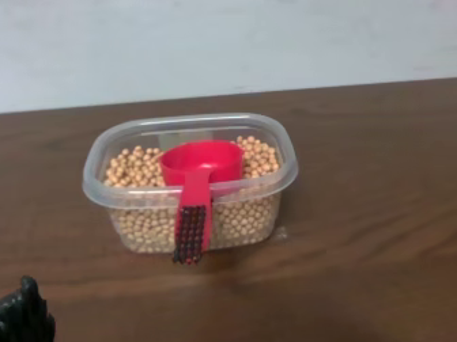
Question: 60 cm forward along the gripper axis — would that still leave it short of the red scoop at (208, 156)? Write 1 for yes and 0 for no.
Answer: 0

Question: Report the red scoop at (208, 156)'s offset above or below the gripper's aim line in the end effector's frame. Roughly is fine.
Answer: 8 cm down.

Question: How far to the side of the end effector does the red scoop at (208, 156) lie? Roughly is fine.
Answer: 4 cm to the left.

